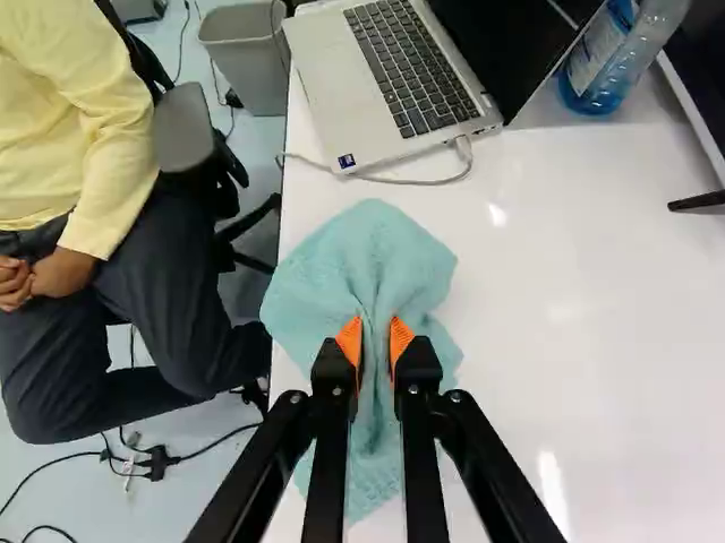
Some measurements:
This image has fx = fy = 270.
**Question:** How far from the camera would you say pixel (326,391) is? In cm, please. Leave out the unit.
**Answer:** 12.5

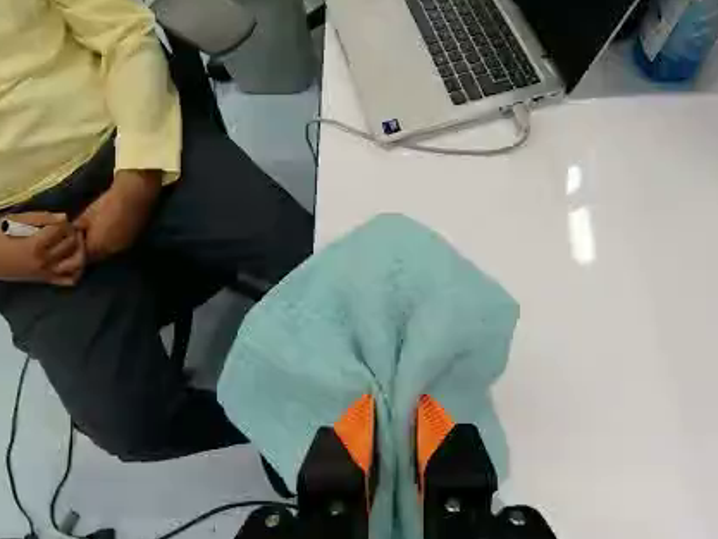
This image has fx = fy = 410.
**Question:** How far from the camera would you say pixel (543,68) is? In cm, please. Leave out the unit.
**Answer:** 49.9

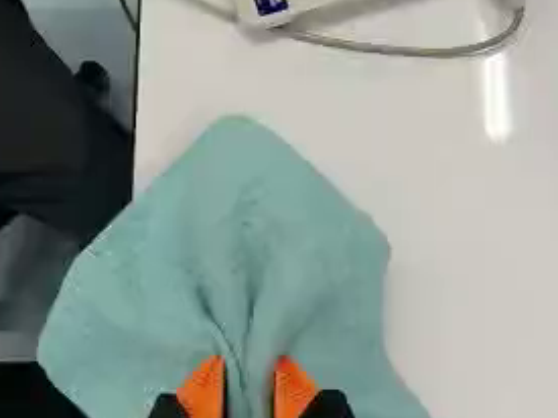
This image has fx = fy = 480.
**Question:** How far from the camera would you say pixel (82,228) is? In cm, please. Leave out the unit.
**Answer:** 52.2

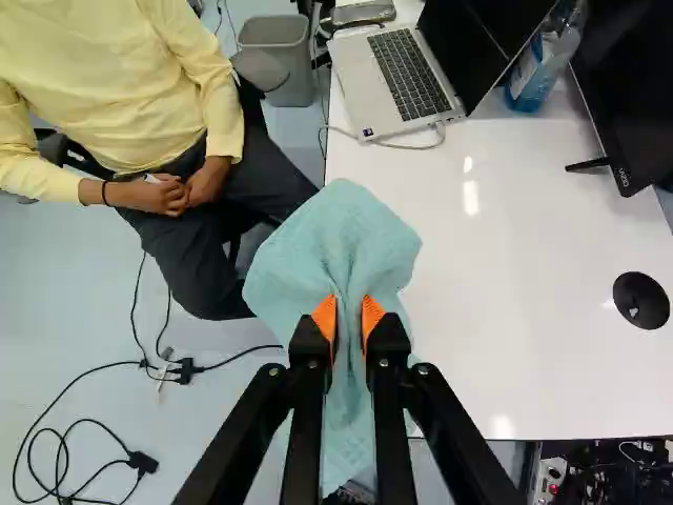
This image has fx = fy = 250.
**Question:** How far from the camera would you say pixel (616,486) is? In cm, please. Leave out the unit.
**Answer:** 74.2

